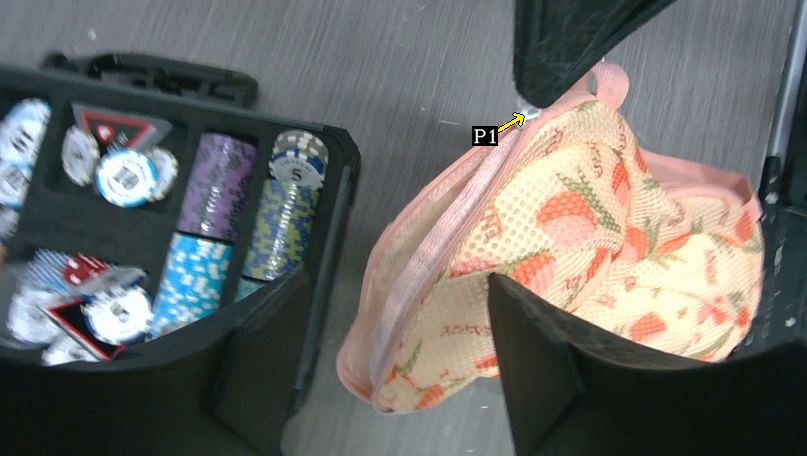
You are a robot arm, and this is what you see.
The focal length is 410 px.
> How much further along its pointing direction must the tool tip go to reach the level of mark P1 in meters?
That'd be 0.031 m.
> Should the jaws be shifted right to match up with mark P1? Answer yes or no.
yes
